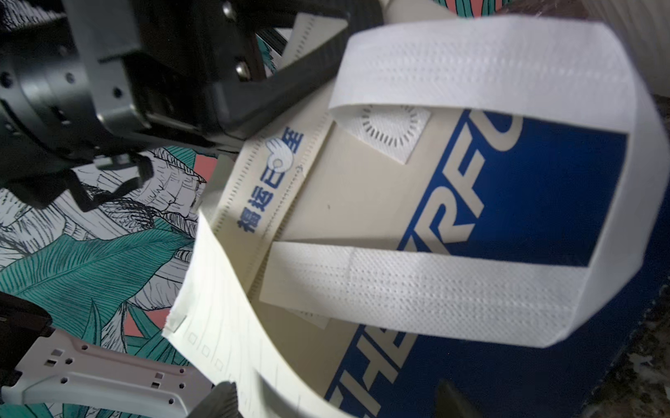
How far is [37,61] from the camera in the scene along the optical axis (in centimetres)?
11.3

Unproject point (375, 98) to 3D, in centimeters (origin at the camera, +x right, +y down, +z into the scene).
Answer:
(1.4, -3.6, 10.2)

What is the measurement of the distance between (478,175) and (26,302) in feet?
1.554

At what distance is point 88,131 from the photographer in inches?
4.61

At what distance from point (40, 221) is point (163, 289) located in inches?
9.55

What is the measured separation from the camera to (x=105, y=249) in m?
0.562

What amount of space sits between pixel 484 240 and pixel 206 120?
0.437 feet

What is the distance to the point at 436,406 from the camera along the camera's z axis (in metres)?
0.087

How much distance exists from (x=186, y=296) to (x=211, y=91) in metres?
0.091

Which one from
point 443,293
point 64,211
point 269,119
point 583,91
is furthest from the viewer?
point 64,211

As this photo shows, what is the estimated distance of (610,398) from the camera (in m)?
0.183

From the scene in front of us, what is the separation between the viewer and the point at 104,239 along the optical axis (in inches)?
22.14

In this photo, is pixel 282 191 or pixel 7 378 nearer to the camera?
pixel 282 191

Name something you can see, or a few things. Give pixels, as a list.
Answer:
- receipt (279, 375)

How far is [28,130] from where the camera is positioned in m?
0.115

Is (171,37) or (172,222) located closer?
(171,37)

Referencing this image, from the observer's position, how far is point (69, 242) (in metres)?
0.534

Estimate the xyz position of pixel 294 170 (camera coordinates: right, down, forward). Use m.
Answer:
(-0.018, -0.015, 0.125)
